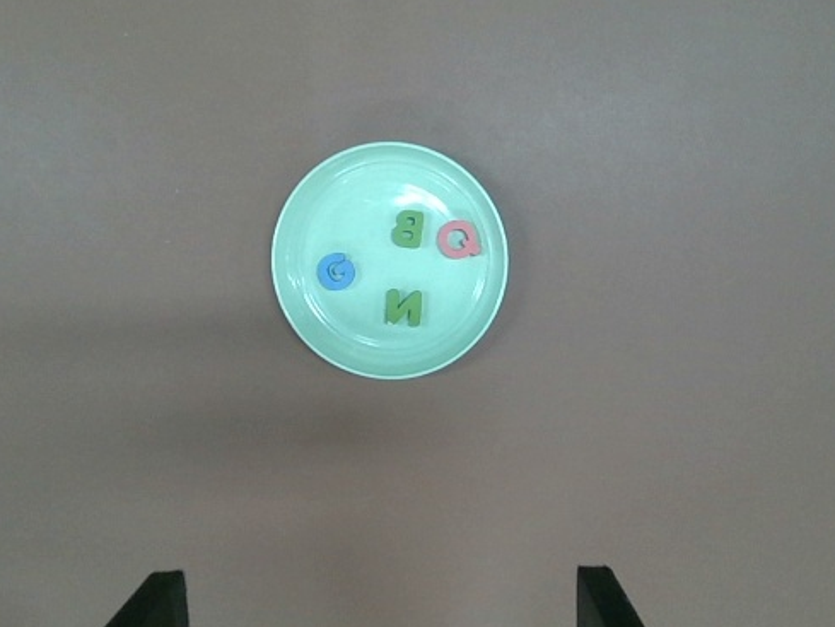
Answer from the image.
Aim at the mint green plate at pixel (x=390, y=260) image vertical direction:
up
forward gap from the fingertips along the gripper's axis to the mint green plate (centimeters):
42.3
